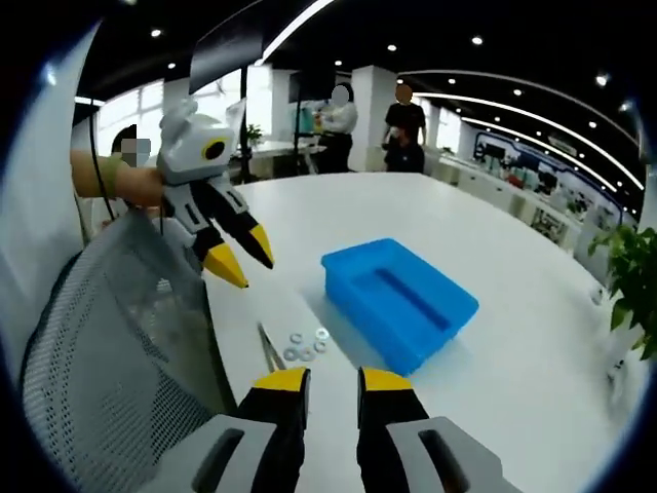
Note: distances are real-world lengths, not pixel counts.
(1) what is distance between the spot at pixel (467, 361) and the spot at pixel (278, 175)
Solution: 284.1 centimetres.
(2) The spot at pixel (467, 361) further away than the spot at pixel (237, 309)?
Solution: No.
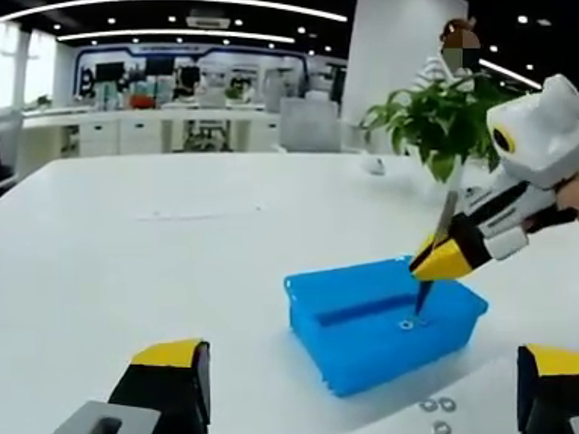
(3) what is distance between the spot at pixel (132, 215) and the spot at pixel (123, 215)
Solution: 1.9 centimetres.
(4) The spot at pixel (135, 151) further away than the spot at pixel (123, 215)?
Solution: Yes.
